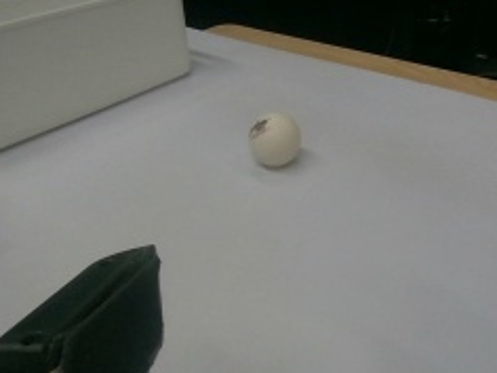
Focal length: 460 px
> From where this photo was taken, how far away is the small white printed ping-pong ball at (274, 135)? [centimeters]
33.3
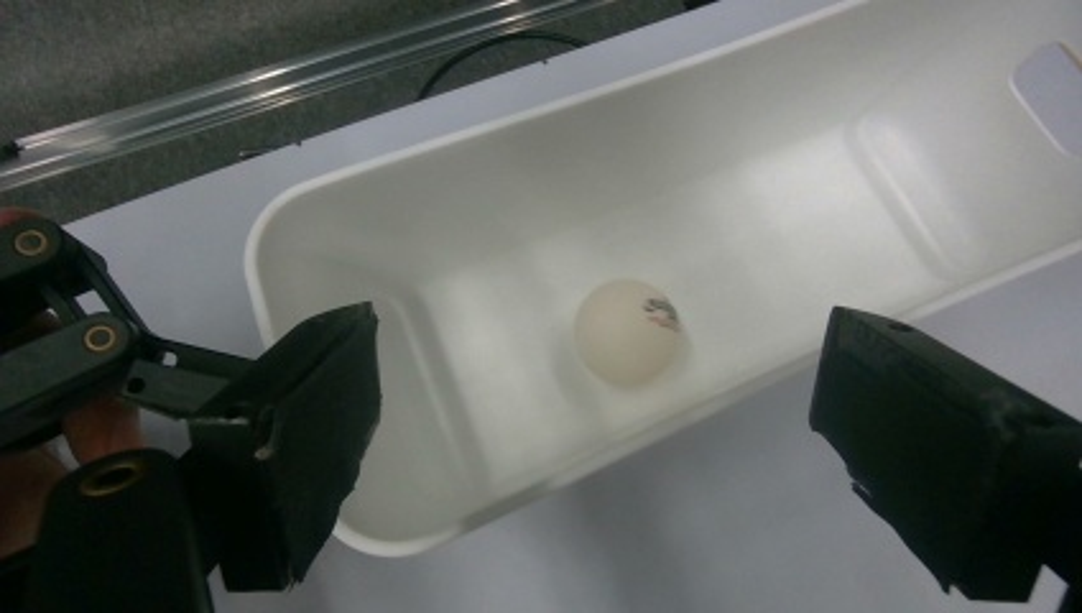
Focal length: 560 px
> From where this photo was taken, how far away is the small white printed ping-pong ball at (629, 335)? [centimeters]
23.3
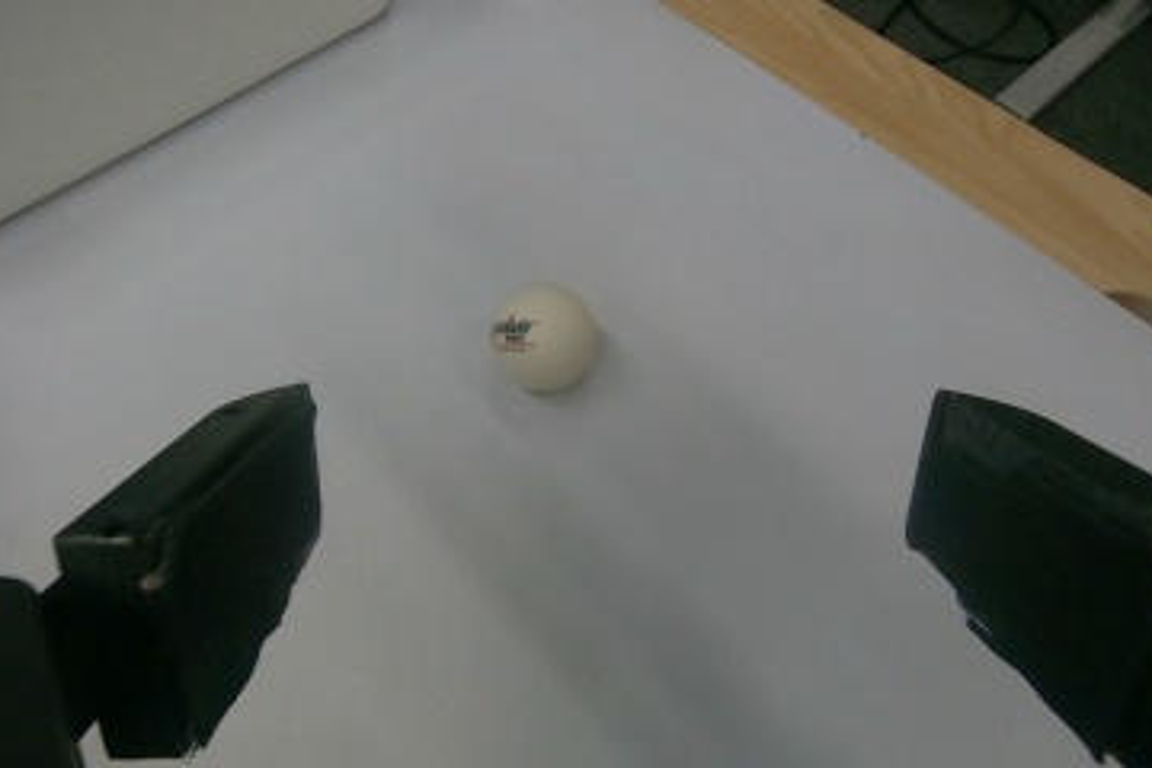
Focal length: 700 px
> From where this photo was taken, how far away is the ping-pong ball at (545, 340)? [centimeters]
24.2
